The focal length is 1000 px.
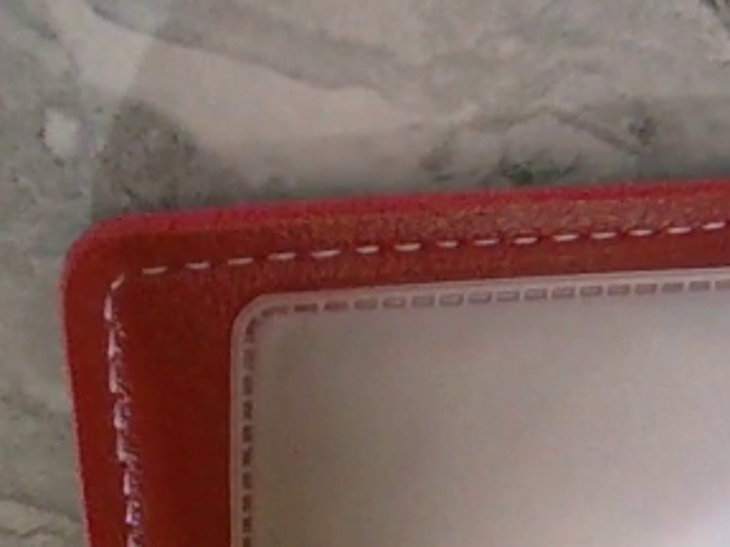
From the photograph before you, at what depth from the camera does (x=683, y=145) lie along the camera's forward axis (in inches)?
3.29

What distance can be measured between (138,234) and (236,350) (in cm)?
1.2

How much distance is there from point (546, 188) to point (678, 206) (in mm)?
11

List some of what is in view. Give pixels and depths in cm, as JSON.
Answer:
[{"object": "card holder", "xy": [163, 452], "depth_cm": 7.6}]

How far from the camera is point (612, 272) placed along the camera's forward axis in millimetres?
84

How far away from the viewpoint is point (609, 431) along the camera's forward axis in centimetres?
8.9

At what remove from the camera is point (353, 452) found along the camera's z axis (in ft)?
0.268

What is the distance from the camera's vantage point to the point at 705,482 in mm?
95

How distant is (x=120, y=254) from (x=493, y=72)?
0.030 m

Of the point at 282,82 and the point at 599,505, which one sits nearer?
the point at 282,82

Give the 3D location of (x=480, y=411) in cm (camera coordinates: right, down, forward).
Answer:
(1.0, 1.2, 8.4)

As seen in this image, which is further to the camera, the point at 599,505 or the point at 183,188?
the point at 599,505

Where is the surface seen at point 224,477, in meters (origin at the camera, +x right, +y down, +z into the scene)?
(-0.011, 0.017, 0.079)

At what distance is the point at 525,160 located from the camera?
3.12 inches

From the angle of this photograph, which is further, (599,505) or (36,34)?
(599,505)

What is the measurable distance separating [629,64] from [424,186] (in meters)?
0.018

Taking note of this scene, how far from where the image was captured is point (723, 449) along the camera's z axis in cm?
9.4

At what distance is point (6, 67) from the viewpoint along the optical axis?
2.51 inches
